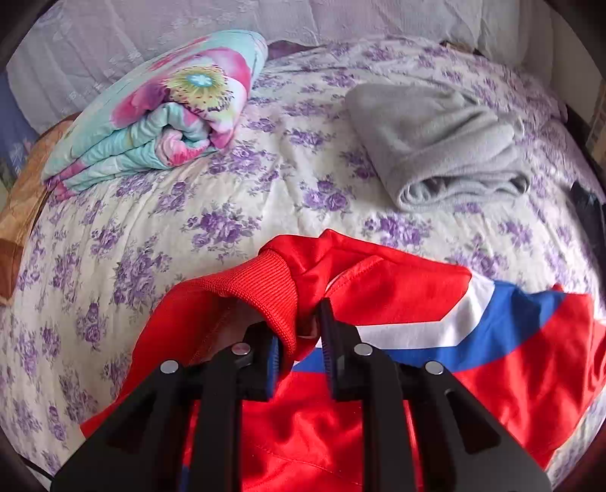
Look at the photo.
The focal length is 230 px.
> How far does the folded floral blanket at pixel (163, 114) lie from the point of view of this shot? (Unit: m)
0.202m
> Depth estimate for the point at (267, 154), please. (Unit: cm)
25.0cm
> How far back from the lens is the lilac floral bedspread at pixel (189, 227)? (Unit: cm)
19.3cm
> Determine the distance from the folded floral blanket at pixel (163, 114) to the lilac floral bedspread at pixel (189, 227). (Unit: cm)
15.0cm
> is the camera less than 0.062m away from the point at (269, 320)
no
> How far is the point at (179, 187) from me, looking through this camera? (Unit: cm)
22.4cm
